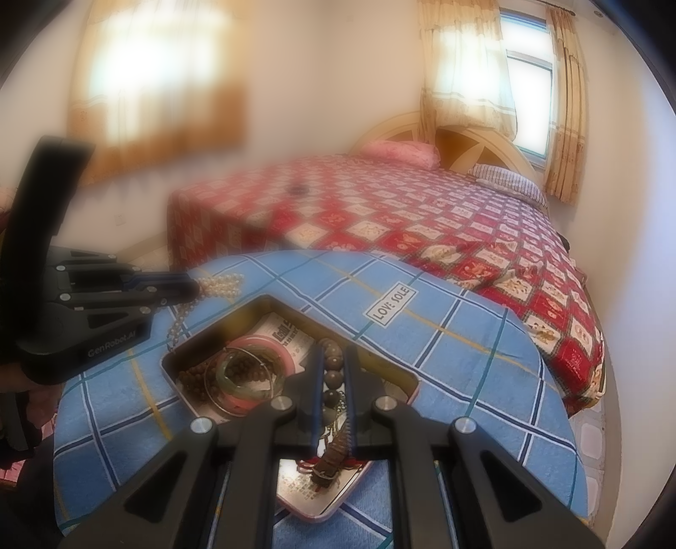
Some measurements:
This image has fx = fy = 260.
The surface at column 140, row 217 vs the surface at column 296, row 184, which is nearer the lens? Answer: Comparing the surface at column 140, row 217 and the surface at column 296, row 184, the smaller distance from the camera belongs to the surface at column 296, row 184.
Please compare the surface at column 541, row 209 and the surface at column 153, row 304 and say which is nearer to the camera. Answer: In the comparison between the surface at column 541, row 209 and the surface at column 153, row 304, the closer to the camera is the surface at column 153, row 304.
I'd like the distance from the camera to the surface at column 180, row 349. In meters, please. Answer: The surface at column 180, row 349 is at a depth of 0.22m.
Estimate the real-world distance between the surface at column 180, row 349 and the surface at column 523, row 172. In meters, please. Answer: The direct distance between the surface at column 180, row 349 and the surface at column 523, row 172 works out to 2.33m.
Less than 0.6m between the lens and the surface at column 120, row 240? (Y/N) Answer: N
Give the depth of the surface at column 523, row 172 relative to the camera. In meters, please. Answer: From the viewpoint of this photo, the surface at column 523, row 172 is 1.48m away.
